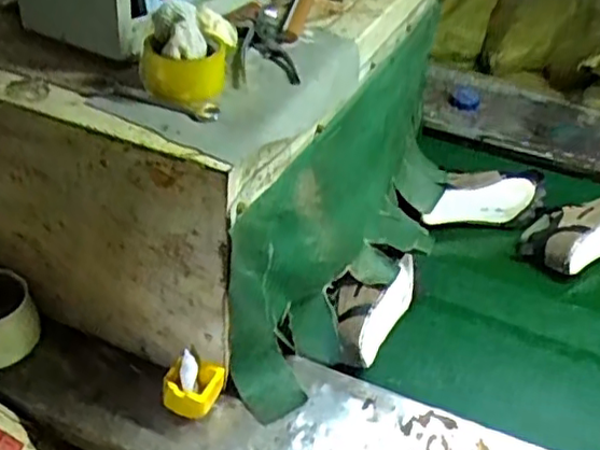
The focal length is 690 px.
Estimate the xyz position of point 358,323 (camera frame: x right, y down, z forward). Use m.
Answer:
(0.082, 0.139, 0.973)

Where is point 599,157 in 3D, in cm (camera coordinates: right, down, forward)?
(60.6, -13.6, 138.5)

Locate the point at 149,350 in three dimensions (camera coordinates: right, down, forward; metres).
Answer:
(-0.198, 0.165, 0.906)

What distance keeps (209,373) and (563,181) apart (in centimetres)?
83.6

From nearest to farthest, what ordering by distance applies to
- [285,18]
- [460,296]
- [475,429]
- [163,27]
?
1. [163,27]
2. [475,429]
3. [285,18]
4. [460,296]

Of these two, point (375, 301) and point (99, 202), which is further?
point (375, 301)

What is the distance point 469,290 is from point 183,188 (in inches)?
23.90

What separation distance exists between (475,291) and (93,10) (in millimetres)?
731

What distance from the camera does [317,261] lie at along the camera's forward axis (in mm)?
937

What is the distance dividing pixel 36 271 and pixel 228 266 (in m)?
0.314

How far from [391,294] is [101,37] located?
0.543 meters

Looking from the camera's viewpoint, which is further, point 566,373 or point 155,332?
point 566,373

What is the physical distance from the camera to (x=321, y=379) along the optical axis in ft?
3.012

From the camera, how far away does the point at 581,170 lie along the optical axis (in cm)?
136.8

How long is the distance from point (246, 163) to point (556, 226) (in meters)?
0.693

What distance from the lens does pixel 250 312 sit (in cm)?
84.7

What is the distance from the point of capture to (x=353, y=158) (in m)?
1.035

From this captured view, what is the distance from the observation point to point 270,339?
2.937 ft

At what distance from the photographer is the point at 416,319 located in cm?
108.8

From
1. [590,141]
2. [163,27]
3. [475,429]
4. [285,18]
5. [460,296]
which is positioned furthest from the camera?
[590,141]

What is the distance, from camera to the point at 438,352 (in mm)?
1057

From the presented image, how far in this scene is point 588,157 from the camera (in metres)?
1.385

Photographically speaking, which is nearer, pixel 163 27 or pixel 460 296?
pixel 163 27
